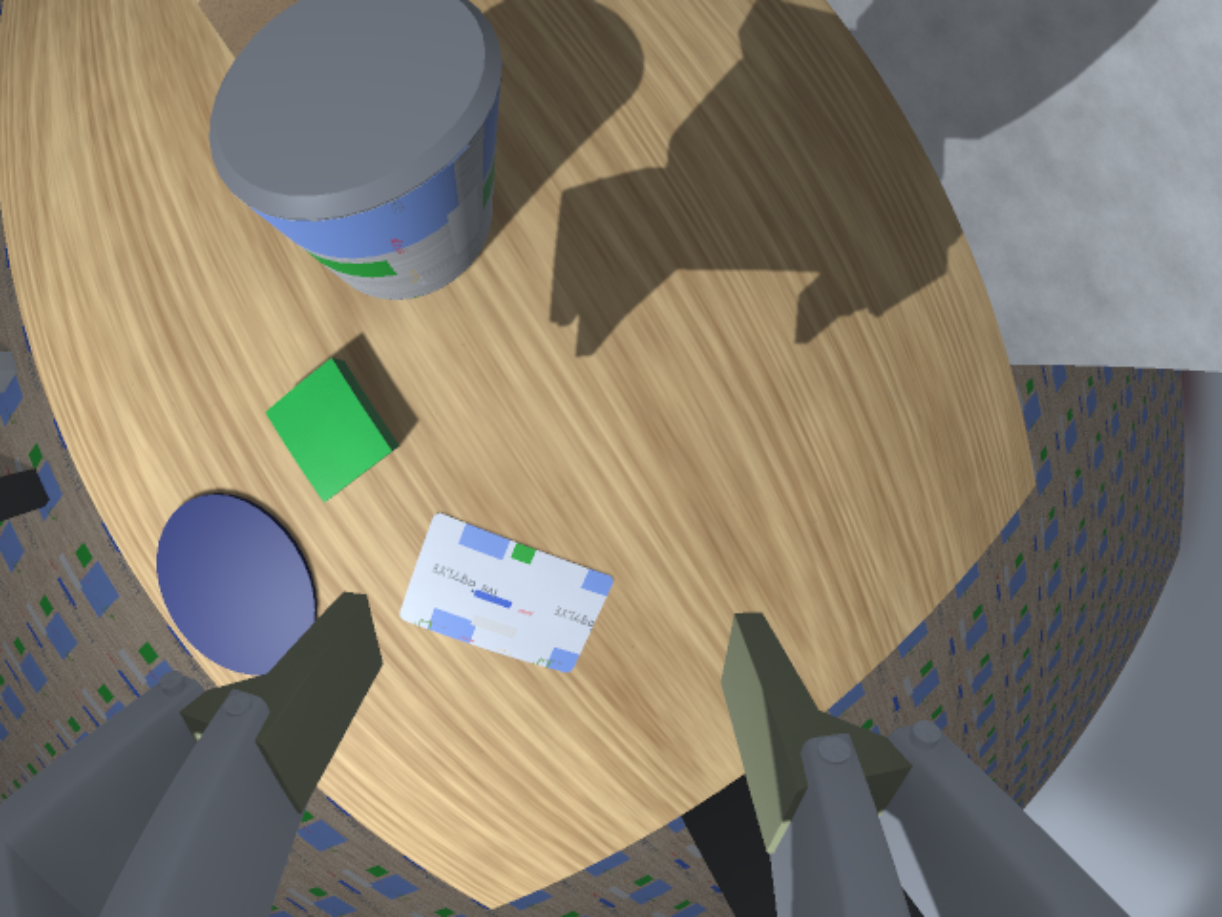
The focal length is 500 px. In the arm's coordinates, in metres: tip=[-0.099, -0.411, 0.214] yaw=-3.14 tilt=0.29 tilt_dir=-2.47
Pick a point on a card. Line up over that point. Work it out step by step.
Card: at (503, 595)
Where the gripper would land: (512, 505)
Offset right in the picture ≈ -0.005 m
Offset up in the picture ≈ -0.041 m
Picture right, in the arm's axes = (cos(yaw), sin(yaw)) = (cos(-3.14), sin(-3.14)) = (-1.000, -0.002)
Picture up, in the arm's axes = (-sin(yaw), cos(yaw)) = (0.002, -1.000)
Move = offset right × picture right + offset up × picture up = -0.005 × (-1.000, -0.002) + (-0.041) × (0.002, -1.000) = (0.005, 0.041) m
Goal = tip + move = (-0.099, -0.411) + (0.005, 0.041) = (-0.094, -0.370) m
Length of the move = √(0.005² + 0.041²) = 0.041 m
Already lined up (within 0.02 m)? 0.041 ≥ 0.02, so no
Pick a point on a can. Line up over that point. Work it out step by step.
Can: at (367, 136)
Where the gripper would land: (512, 505)
Offset right in the picture ≈ -0.041 m
Offset up in the picture ≈ 0.103 m
Picture right, in the arm's axes = (cos(yaw), sin(yaw)) = (cos(-3.14), sin(-3.14)) = (-1.000, -0.002)
Picture up, in the arm's axes = (-sin(yaw), cos(yaw)) = (0.002, -1.000)
Move = offset right × picture right + offset up × picture up = -0.041 × (-1.000, -0.002) + 0.103 × (0.002, -1.000) = (0.041, -0.103) m
Goal = tip + move = (-0.099, -0.411) + (0.041, -0.103) = (-0.058, -0.514) m
Length of the move = √(0.041² + (-0.103)²) = 0.111 m
Already lined up (within 0.02 m)? 0.111 ≥ 0.02, so no
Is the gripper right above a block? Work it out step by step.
Block: at (331, 428)
Where the gripper would land: (512, 505)
Offset right in the picture ≈ -0.073 m
Offset up in the picture ≈ 0.034 m
Picture right, in the arm's axes = (cos(yaw), sin(yaw)) = (cos(-3.14), sin(-3.14)) = (-1.000, -0.002)
Picture up, in the arm's axes = (-sin(yaw), cos(yaw)) = (0.002, -1.000)
Move = offset right × picture right + offset up × picture up = -0.073 × (-1.000, -0.002) + 0.034 × (0.002, -1.000) = (0.073, -0.034) m
Goal = tip + move = (-0.099, -0.411) + (0.073, -0.034) = (-0.026, -0.445) m
Length of the move = √(0.073² + (-0.034)²) = 0.081 m
Lined up (within 0.02 m)? 0.081 ≥ 0.02, so no
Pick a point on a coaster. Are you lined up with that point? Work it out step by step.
Coaster: at (235, 581)
Where the gripper would land: (512, 505)
Offset right in the picture ≈ -0.133 m
Offset up in the picture ≈ -0.037 m
Picture right, in the arm's axes = (cos(yaw), sin(yaw)) = (cos(-3.14), sin(-3.14)) = (-1.000, -0.002)
Picture up, in the arm's axes = (-sin(yaw), cos(yaw)) = (0.002, -1.000)
Move = offset right × picture right + offset up × picture up = -0.133 × (-1.000, -0.002) + (-0.037) × (0.002, -1.000) = (0.133, 0.037) m
Goal = tip + move = (-0.099, -0.411) + (0.133, 0.037) = (0.034, -0.374) m
Length of the move = √(0.133² + 0.037²) = 0.138 m
Lined up (within 0.02 m)? 0.138 ≥ 0.02, so no
